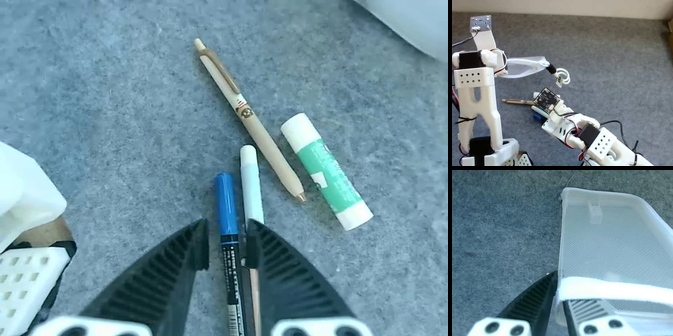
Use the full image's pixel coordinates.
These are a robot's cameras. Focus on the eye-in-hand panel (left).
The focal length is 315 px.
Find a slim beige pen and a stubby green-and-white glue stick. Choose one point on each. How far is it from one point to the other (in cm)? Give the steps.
Slim beige pen: pixel (247, 118), depth ≈ 21.7 cm
Stubby green-and-white glue stick: pixel (326, 172), depth ≈ 19.9 cm
Offset across the image ≈ 6.1 cm
Depth offset = 21.7 − 19.9 = 1.8 cm
Total distance = √(offset across the image² + depth offset²) = √(6.1² + 1.8²) = 6.4 cm
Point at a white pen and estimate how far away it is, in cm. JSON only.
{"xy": [251, 179], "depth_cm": 20.6}
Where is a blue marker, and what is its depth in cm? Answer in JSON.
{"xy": [225, 203], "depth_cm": 20.2}
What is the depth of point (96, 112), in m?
0.22
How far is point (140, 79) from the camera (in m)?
0.23
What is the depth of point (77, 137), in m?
0.22
